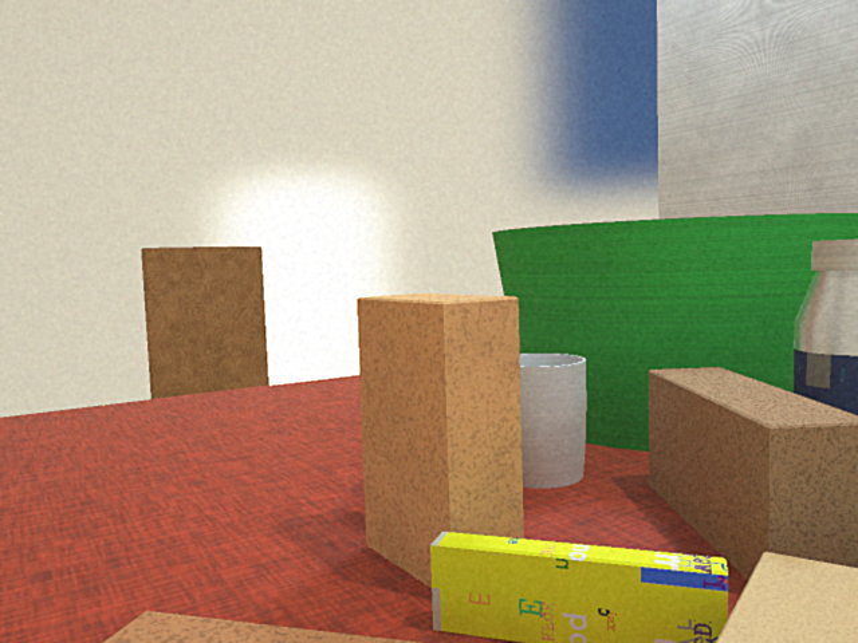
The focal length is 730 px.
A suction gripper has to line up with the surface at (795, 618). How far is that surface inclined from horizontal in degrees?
0

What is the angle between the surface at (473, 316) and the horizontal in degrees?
90

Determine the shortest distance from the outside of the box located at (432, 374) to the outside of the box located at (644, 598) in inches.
0.3

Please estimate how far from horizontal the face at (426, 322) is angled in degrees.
90

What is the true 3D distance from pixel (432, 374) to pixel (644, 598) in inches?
3.7

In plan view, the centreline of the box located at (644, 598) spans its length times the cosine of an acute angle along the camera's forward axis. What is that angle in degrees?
71

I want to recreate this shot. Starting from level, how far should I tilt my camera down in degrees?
5

